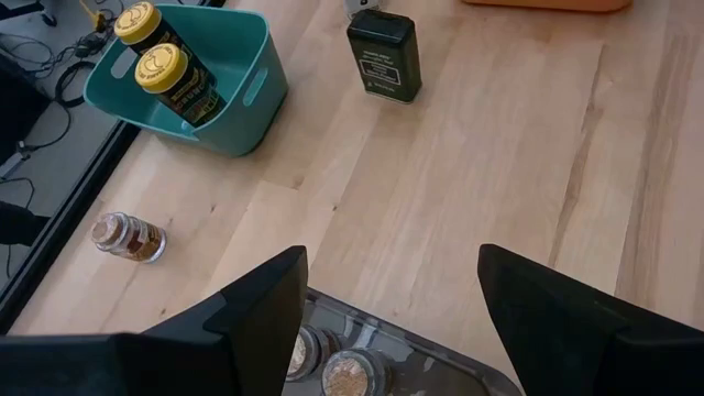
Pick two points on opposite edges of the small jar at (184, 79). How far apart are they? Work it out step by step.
True size ≈ 4.9 cm
Edges: (165, 105), (195, 65)
Apparent size = √((195 - 165)² + (105 - 65)²) = 50 px
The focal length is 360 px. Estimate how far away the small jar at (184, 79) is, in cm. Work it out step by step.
Distance = focal length × true size / apparent size = 360 × 4.9 / 50 = 35.3 cm
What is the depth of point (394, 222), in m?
0.326
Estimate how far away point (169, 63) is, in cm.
31.8
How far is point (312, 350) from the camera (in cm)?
24.1
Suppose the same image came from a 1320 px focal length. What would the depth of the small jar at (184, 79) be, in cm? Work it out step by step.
Distance = focal length × true size / apparent size = 1320 × 4.9 / 50 = 129.4 cm
